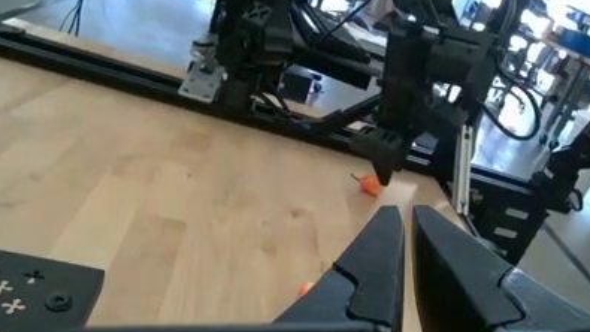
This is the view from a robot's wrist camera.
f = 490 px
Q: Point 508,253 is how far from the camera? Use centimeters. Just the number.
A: 87.5
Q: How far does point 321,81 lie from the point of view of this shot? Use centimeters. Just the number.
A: 119.3
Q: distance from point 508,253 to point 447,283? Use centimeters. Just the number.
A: 89.7
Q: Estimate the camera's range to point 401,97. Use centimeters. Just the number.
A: 58.6
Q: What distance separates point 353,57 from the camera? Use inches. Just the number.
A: 44.7
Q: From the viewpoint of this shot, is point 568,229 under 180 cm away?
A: No.
